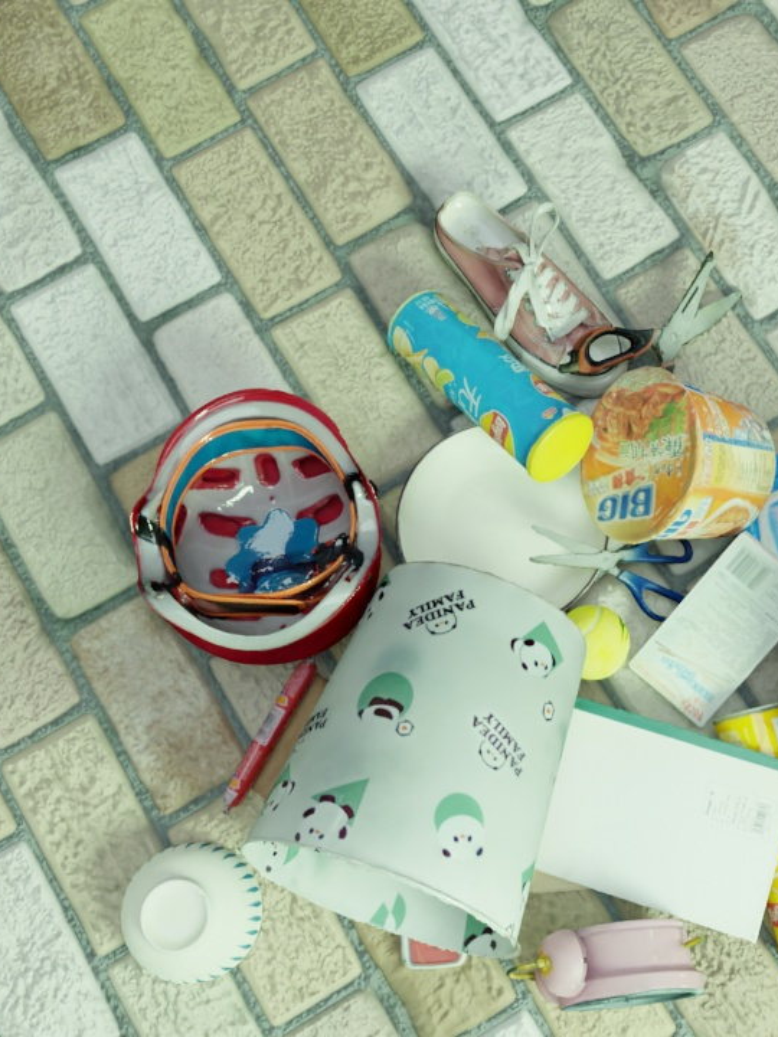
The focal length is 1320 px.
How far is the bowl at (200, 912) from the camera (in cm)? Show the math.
Opposite edges: (120, 914), (262, 914)
True size across the line of sight ≈ 11.8 cm
Apparent size = 262 − 120 = 142 px
Distance from the camera = focal length × true size ÷ apparent size = 1320 × 11.8 ÷ 142 = 109.7 cm
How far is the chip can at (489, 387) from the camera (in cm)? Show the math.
Opposite edges: (397, 309), (578, 462)
True size across the line of sight ≈ 21.1 cm
Apparent size = √((578 − 397)² + (462 − 309)²) = 237 px
Distance from the camera = focal length × true size ÷ apparent size = 1320 × 21.1 ÷ 237 = 117.5 cm
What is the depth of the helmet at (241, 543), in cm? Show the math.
Opposite edges: (256, 388), (256, 665)
True size across the line of sight ≈ 23.9 cm
Apparent size = 665 − 388 = 277 px
Distance from the camera = focal length × true size ÷ apparent size = 1320 × 23.9 ÷ 277 = 113.9 cm
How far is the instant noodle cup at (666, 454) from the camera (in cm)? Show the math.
Opposite edges: (581, 460), (776, 459)
True size across the line of sight ≈ 16.9 cm
Apparent size = √((776 − 581)² + (460 − 459)²) = 195 px
Distance from the camera = focal length × true size ÷ apparent size = 1320 × 16.9 ÷ 195 = 114.4 cm
